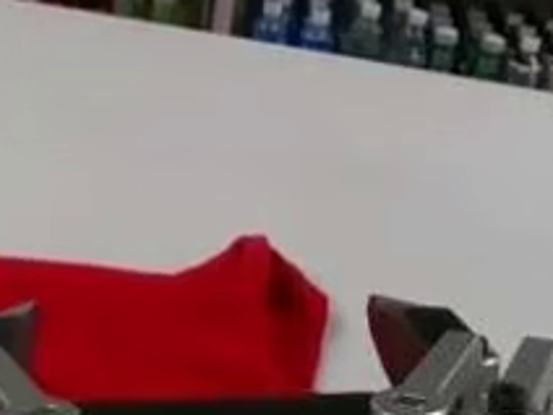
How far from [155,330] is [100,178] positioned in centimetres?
12.1

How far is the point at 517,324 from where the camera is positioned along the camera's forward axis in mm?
396

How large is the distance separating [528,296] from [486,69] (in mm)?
1142

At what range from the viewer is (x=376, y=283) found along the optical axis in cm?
40.4

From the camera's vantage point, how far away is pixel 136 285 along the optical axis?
0.363 meters

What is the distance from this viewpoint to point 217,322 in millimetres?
355

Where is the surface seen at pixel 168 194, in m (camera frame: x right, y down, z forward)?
(-0.056, -0.007, 0.438)

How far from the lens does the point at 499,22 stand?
162.0cm

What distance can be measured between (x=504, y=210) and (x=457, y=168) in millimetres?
47

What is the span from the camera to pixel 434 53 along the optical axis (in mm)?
1486

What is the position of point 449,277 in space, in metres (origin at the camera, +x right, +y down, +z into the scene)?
(0.082, 0.033, 0.417)

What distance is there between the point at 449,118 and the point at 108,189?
25.4 centimetres

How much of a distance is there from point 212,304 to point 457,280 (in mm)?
126

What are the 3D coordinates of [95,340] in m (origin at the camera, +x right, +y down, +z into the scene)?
(-0.071, 0.052, 0.334)

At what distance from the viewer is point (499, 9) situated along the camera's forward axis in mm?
1634

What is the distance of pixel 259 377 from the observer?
33.4 centimetres

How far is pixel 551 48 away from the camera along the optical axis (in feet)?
5.015
